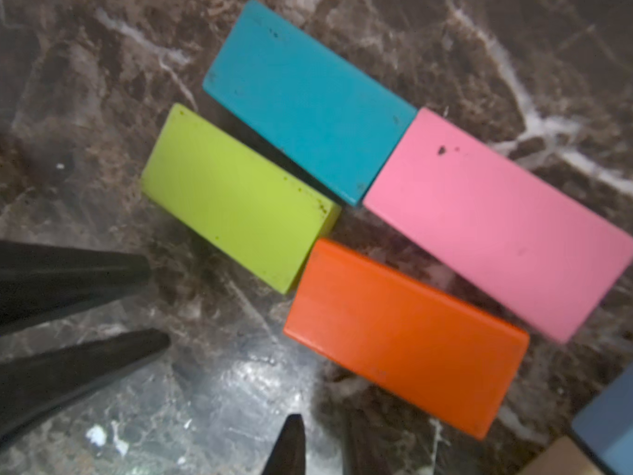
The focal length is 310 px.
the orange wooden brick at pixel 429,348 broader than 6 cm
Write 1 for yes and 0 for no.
0
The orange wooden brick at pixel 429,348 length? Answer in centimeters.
5.9
